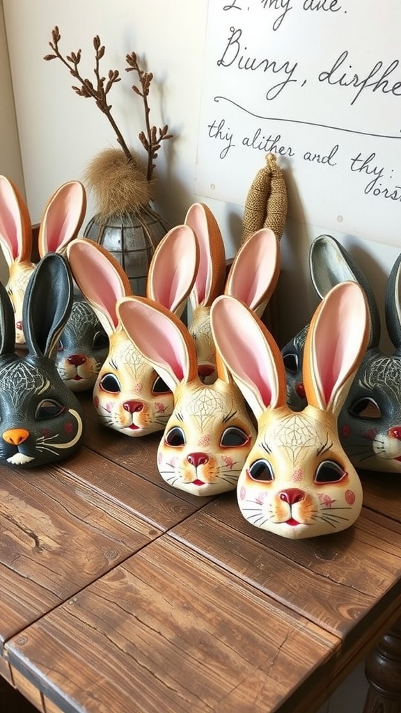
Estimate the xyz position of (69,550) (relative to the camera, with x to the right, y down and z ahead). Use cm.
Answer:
(-12, 18, 60)

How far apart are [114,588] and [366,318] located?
12.7 inches

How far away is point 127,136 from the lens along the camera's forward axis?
97 cm

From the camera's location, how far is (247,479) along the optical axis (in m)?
0.59

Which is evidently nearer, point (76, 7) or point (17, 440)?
point (17, 440)

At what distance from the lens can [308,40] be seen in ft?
2.43

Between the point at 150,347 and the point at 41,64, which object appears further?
the point at 41,64

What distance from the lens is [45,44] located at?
102 centimetres

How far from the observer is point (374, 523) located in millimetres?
626

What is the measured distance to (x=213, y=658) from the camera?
0.49 m

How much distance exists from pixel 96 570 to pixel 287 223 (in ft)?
1.61

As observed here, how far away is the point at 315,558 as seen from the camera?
59cm

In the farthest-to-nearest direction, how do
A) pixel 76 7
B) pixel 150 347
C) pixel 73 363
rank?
pixel 76 7 → pixel 73 363 → pixel 150 347

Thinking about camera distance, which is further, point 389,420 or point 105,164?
point 105,164

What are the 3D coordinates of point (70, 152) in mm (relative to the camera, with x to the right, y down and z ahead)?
(-213, -335, 1069)

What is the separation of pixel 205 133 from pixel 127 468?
46 centimetres

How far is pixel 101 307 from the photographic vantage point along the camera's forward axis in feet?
2.42

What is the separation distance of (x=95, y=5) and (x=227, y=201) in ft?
1.14

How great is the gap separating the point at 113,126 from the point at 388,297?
17.6 inches

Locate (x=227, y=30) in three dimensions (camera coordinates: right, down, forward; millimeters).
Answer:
(33, -402, 802)

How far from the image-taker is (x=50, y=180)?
3.73 ft

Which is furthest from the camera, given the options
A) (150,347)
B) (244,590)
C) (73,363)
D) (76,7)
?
(76,7)

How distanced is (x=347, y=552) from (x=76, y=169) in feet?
2.51
